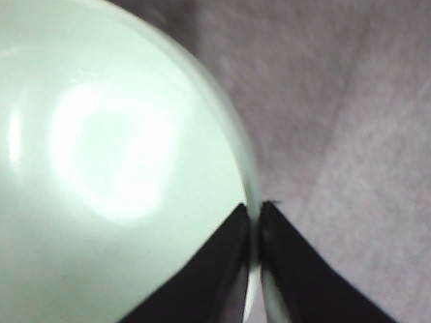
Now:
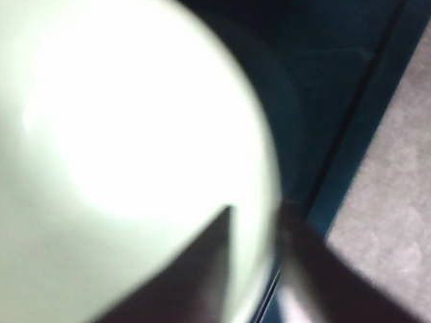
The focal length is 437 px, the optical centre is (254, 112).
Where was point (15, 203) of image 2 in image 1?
out of view
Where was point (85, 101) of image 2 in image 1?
out of view
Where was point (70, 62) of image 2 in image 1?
out of view
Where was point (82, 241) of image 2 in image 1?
out of view
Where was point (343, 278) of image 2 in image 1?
on the gripper
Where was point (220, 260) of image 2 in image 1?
on the gripper
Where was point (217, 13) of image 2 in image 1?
out of view
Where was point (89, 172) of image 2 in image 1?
out of view
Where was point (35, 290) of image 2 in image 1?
out of view
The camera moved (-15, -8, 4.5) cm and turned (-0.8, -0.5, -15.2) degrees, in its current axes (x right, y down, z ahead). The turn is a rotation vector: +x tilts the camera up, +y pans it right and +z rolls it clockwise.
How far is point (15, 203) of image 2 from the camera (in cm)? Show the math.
Same point in image 1: out of view, so can't triangulate
Depth ≈ 17.2 cm
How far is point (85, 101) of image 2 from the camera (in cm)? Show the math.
Same point in image 1: out of view, so can't triangulate
Depth ≈ 17.2 cm
